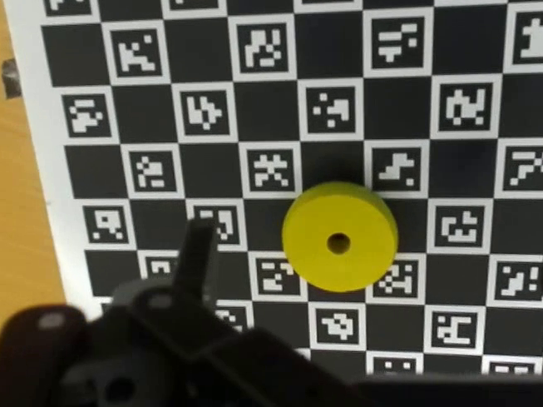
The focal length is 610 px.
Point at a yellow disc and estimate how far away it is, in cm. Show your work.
Location: (341, 230)
Edges: (282, 237), (397, 237)
Size in pixels = 397 - 282 = 115 px
Actual size ≈ 3.6 cm
Depth = focal length * actual size / size in pixels = 610 * 3.6 / 115 = 19.1 cm
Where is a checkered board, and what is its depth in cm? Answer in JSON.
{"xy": [392, 22], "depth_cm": 17.5}
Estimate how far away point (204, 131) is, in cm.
19.5
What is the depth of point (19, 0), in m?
0.188
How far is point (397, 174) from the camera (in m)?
0.192
